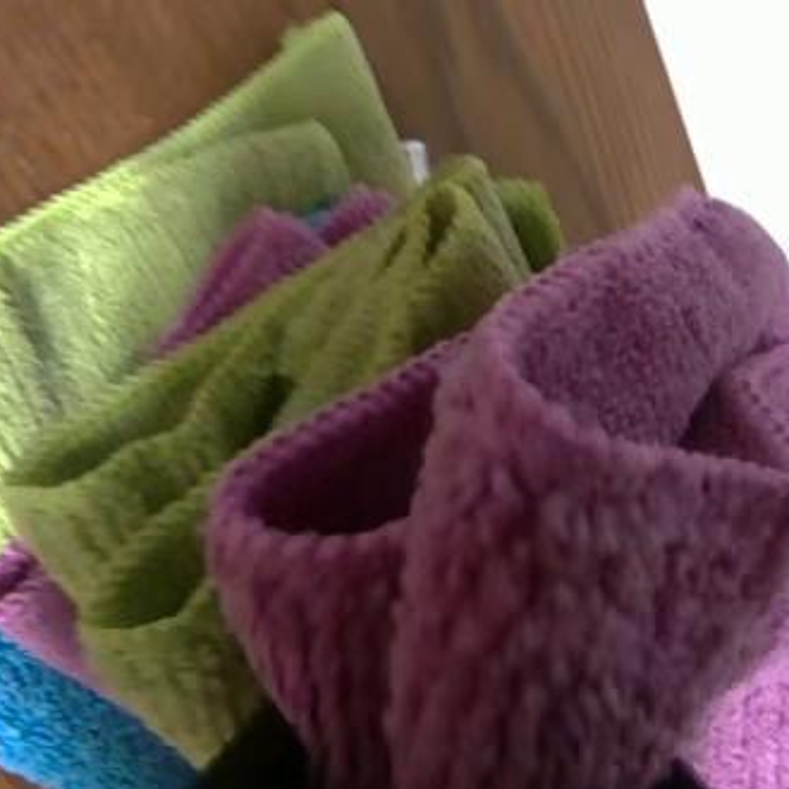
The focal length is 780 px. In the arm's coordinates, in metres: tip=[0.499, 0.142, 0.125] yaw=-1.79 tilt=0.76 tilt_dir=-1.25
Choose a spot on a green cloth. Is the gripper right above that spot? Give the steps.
Green cloth: at (108, 481)
Going straight down, the gripper lands at: (100, 525)
Offset right in the picture ≈ -0.023 m
Offset up in the picture ≈ 0.024 m
Picture right, in the arm's axes = (cos(yaw), sin(yaw)) = (cos(-1.79), sin(-1.79)) = (-0.217, -0.976)
Picture up, in the arm's axes = (-sin(yaw), cos(yaw)) = (0.976, -0.217)
Move = offset right · picture right + offset up · picture up = -0.023 · (-0.217, -0.976) + 0.024 · (0.976, -0.217) = (0.028, 0.017) m
New position = tip + move = (0.499, 0.142) + (0.028, 0.017) = (0.527, 0.159) m
Distance to move = √(0.028² + 0.017²) = 0.033 m
Lined up (within 0.02 m)? 0.033 ≥ 0.02, so no
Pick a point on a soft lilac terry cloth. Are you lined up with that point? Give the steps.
Soft lilac terry cloth: at (273, 242)
Going straight down, the gripper lands at: (100, 525)
Offset right in the picture ≈ 0.011 m
Offset up in the picture ≈ 0.064 m
Picture right, in the arm's axes = (cos(yaw), sin(yaw)) = (cos(-1.79), sin(-1.79)) = (-0.217, -0.976)
Picture up, in the arm's axes = (-sin(yaw), cos(yaw)) = (0.976, -0.217)
Move = offset right · picture right + offset up · picture up = 0.011 · (-0.217, -0.976) + 0.064 · (0.976, -0.217) = (0.060, -0.025) m
New position = tip + move = (0.499, 0.142) + (0.060, -0.025) = (0.559, 0.117) m
Distance to move = √(0.060² + (-0.025)²) = 0.065 m
Lined up (within 0.02 m)? 0.065 ≥ 0.02, so no
